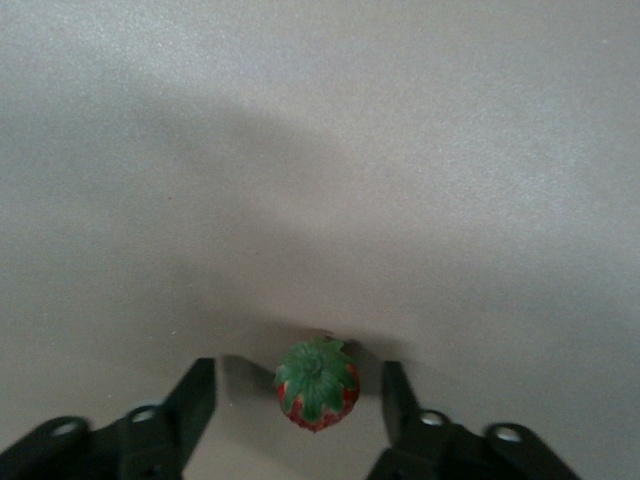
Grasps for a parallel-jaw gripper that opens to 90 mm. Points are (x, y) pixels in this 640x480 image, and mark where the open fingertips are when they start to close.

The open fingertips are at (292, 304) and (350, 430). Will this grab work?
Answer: Yes

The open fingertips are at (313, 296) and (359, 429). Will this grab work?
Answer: Yes

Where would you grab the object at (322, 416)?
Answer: [[250, 367], [386, 375]]

